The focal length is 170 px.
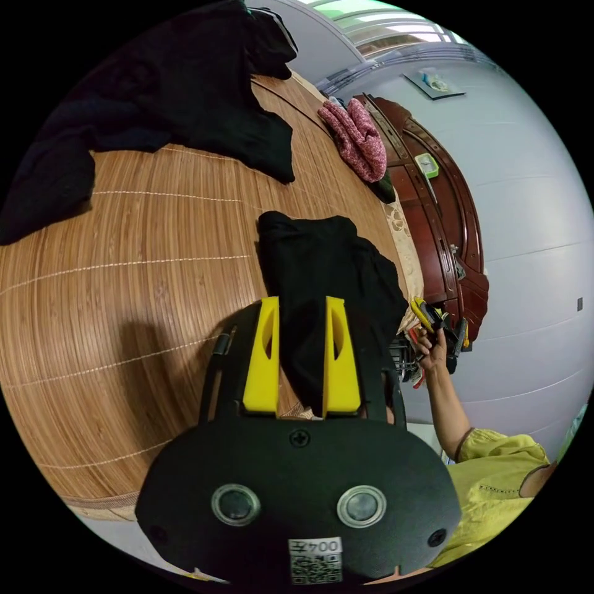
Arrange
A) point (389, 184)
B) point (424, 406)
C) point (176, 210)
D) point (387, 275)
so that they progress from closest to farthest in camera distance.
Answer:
point (176, 210) → point (387, 275) → point (389, 184) → point (424, 406)

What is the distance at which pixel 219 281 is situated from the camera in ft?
0.490

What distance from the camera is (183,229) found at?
128 millimetres

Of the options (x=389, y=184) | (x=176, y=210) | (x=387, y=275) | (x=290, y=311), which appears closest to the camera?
(x=176, y=210)

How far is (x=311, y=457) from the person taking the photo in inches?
1.58

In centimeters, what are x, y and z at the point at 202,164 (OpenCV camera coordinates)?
(-10.9, -15.5, 14.3)

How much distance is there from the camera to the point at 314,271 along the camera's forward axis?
0.225 meters

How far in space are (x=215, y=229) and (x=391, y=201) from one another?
1.065 m

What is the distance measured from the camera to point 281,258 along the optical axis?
0.615 feet

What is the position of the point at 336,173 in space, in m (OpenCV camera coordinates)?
(0.113, -0.379, 0.427)

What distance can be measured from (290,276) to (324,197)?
0.837ft

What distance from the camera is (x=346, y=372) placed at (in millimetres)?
73

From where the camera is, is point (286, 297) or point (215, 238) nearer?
point (215, 238)

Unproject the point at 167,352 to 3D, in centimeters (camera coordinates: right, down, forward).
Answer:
(-9.9, 3.8, 10.7)

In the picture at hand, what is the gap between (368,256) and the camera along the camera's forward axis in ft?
1.180

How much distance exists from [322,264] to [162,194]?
208mm

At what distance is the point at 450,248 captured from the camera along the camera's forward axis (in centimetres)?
83.1

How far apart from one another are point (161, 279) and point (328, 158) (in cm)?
54.9

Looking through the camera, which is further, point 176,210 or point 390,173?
point 390,173

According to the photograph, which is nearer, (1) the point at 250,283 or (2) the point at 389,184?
(1) the point at 250,283

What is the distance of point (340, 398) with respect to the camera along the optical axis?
6.4 cm

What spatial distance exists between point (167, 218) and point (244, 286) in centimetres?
9.9

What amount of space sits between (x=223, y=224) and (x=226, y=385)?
154 millimetres
